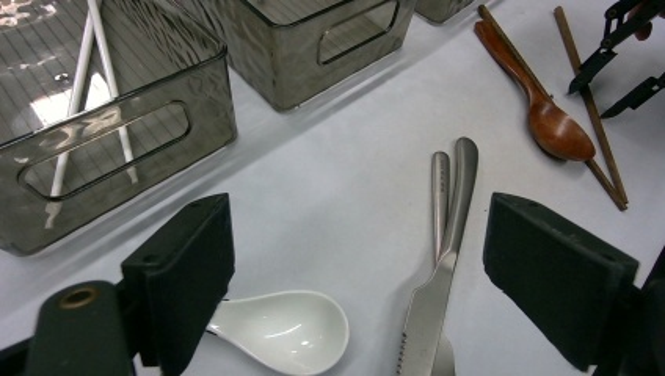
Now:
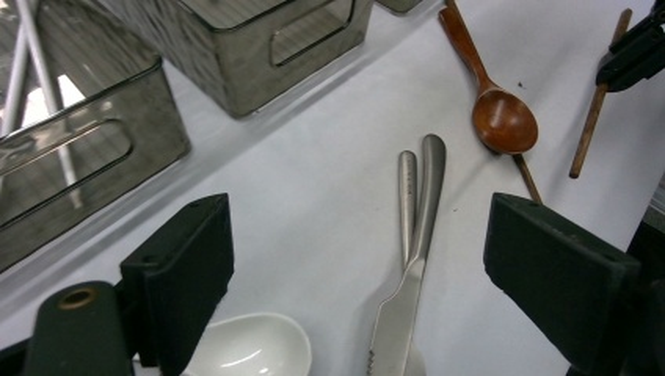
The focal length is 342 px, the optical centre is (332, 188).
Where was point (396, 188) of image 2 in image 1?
[429, 186]
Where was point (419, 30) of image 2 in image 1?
[454, 40]
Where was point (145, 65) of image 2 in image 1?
[205, 54]
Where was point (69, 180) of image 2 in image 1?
[127, 158]
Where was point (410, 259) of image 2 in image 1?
[441, 252]
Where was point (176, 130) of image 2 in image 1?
[228, 117]
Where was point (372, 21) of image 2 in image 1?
[410, 28]
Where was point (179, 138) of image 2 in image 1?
[228, 126]
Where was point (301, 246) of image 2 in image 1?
[338, 233]
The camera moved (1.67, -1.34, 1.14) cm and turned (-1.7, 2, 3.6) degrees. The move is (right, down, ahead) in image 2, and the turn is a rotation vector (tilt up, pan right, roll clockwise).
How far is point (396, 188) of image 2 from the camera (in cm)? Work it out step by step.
Match in image 1: (429, 186)
Lens distortion: small
Without the rotation = (429, 186) rotated by (1.7, -2, -3.6) degrees = (416, 170)
Parallax in x = 416 − 396 = 20 px
Pixels from centre = 416 − 332 = 84 px
Depth = (focal length × move right − pixels from centre × move ahead) / parallax = (342 × 1.67 − 84 × 1.14) / 20 = (571.14 − 95.76) / 20 = 475.38 / 20 = 23.8 cm
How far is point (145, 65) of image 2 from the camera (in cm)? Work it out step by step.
Match in image 1: (205, 54)
Lens distortion: small
Without the rotation = (205, 54) rotated by (1.7, -2, -3.6) degrees = (181, 49)
Parallax in x = 181 − 145 = 36 px
Pixels from centre = 181 − 332 = -151 px
Depth = (focal length × move right − pixels from centre × move ahead) / parallax = (342 × 1.67 − (-151) × 1.14) / 36 = (571.14 − (-172.14)) / 36 = 743.28 / 36 = 20.6 cm
